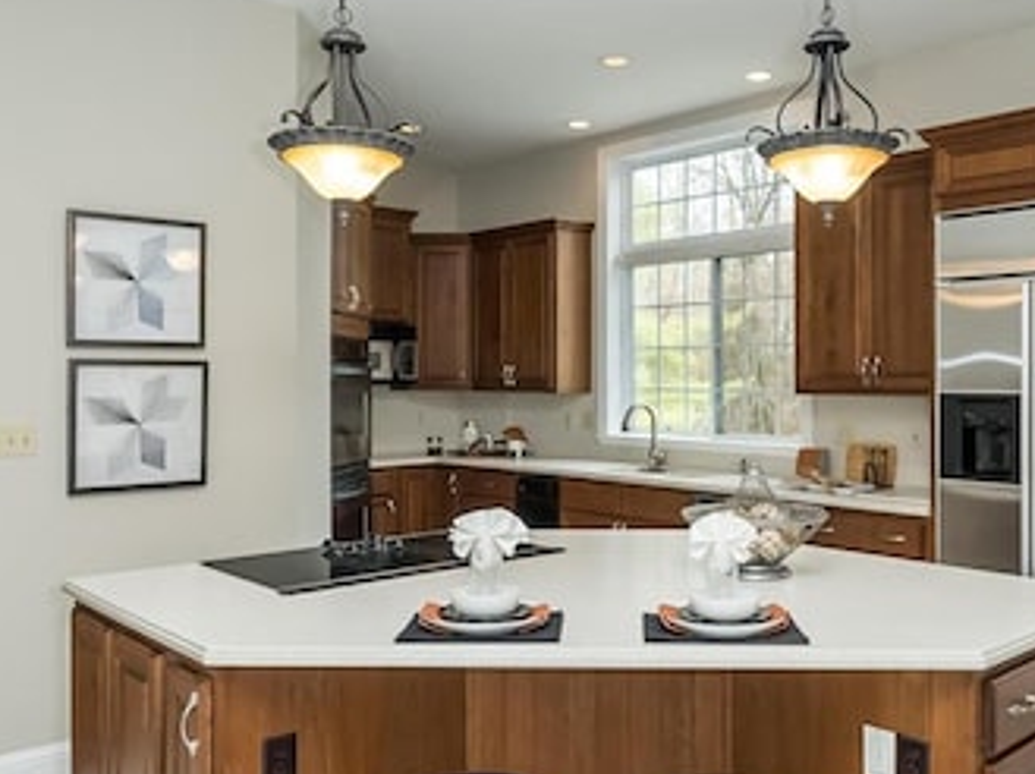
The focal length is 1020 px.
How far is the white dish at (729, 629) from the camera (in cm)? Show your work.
Endpoints: (646, 615), (791, 615)
Real span ≈ 27.9 cm
Span in the image = 791 - 646 = 145 px
Distance = focal length × real span / span in the image = 1020 × 27.9 / 145 = 196.3 cm
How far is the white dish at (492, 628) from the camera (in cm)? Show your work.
Endpoints: (414, 619), (551, 621)
Real span ≈ 26.5 cm
Span in the image = √((551 - 414)² + (621 - 619)²) = 137 px
Distance = focal length × real span / span in the image = 1020 × 26.5 / 137 = 197.3 cm
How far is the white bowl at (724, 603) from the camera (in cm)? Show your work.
Endpoints: (687, 600), (760, 600)
Real span ≈ 14.1 cm
Span in the image = 760 - 687 = 73 px
Distance = focal length × real span / span in the image = 1020 × 14.1 / 73 = 197.0 cm
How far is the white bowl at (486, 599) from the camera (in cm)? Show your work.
Endpoints: (449, 602), (522, 602)
Real span ≈ 14.2 cm
Span in the image = 522 - 449 = 73 px
Distance = focal length × real span / span in the image = 1020 × 14.2 / 73 = 198.4 cm
